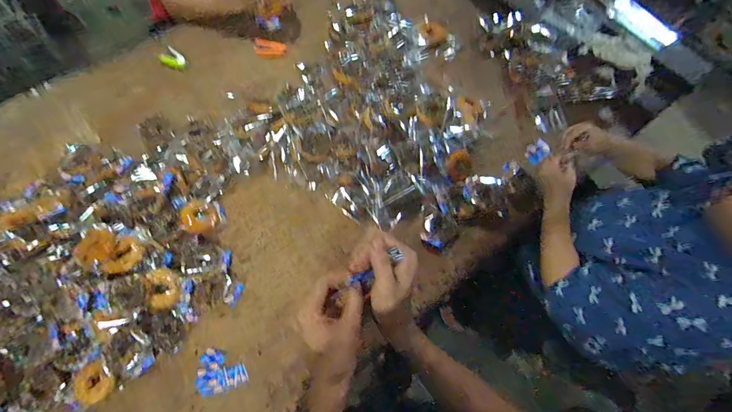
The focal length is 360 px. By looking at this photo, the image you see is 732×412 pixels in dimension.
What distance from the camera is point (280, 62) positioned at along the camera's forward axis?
1163 mm

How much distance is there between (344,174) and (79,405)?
0.781 meters

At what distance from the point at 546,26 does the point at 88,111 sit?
144.6cm

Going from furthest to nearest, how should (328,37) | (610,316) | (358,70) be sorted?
(328,37) → (358,70) → (610,316)

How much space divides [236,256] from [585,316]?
0.831m

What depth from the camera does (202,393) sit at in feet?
2.621

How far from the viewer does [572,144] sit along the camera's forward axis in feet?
3.190

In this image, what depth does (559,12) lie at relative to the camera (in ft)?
3.727

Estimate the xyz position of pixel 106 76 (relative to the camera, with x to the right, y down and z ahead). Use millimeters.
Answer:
(-813, -407, 1124)

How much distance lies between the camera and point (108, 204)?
2.854 ft

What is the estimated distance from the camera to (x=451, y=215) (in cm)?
95.0

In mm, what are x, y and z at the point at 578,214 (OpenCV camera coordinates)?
(541, 21, 911)

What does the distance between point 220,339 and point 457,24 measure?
1.208m

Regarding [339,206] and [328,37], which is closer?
[339,206]

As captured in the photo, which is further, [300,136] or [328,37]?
[328,37]

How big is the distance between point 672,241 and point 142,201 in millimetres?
1195

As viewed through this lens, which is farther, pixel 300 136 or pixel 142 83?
pixel 142 83

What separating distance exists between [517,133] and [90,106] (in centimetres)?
128.6

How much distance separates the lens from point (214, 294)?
855mm

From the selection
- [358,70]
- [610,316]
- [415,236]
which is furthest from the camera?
[358,70]

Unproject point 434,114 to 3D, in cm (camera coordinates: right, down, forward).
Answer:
(18.5, -24.7, 97.1)

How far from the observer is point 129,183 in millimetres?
910

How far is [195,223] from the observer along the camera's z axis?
2.987ft
